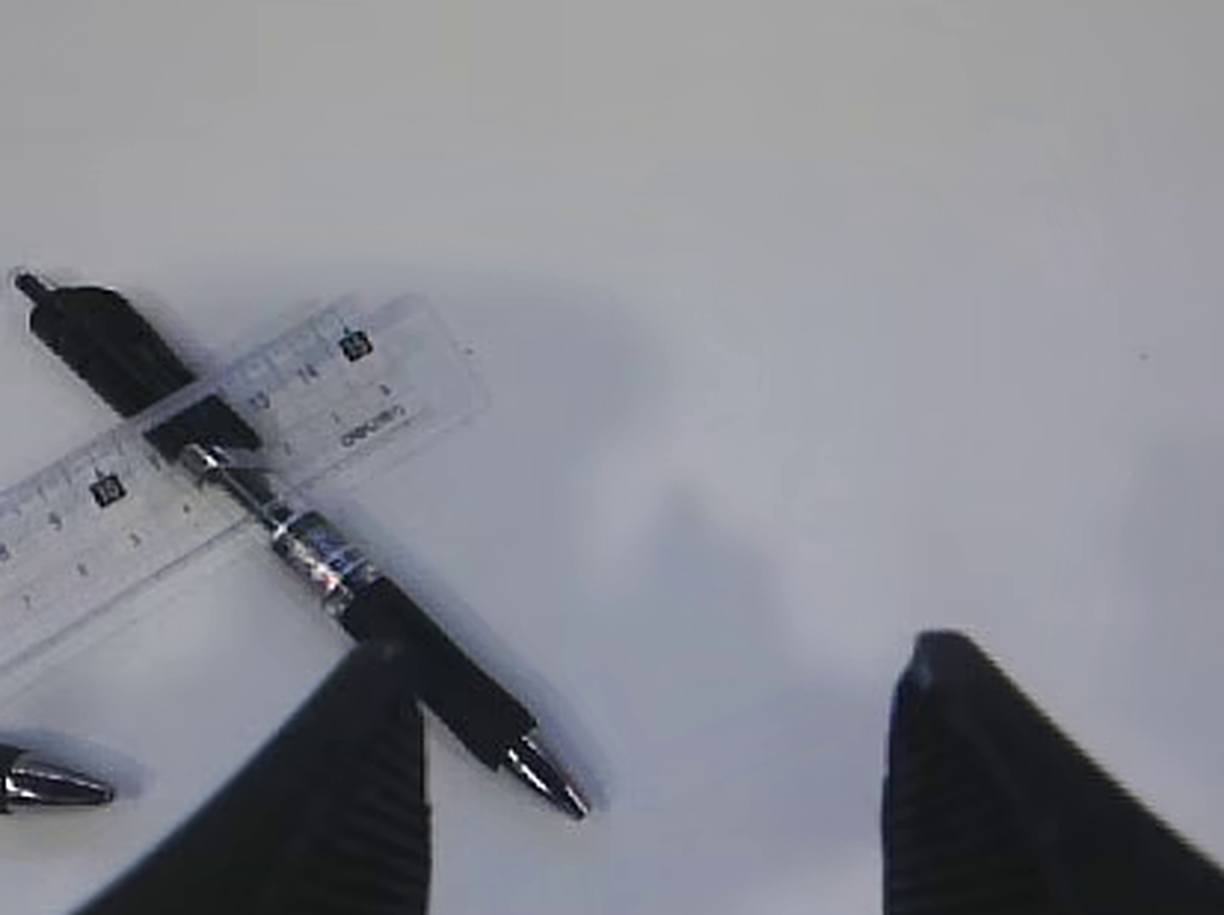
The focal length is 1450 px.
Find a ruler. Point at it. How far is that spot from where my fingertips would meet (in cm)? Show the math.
Where the fingertips would meet: at (649, 682), depth ≈ 12.1 cm
Ruler: at (351, 389), depth ≈ 26.6 cm
Ahead = object depth − fingertip depth = 26.6 − 12.1 = 14.5 cm
Right of the fingertips ≈ -5.6 cm
Down from the fingertips ≈ -2.3 cm
Straight-line distance = √(ahead² + right² + down²) = √(14.5² + (-5.6)² + (-2.3)²) = 15.7 cm
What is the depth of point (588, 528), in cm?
26.5
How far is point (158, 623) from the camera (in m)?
0.26
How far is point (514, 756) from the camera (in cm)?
24.3
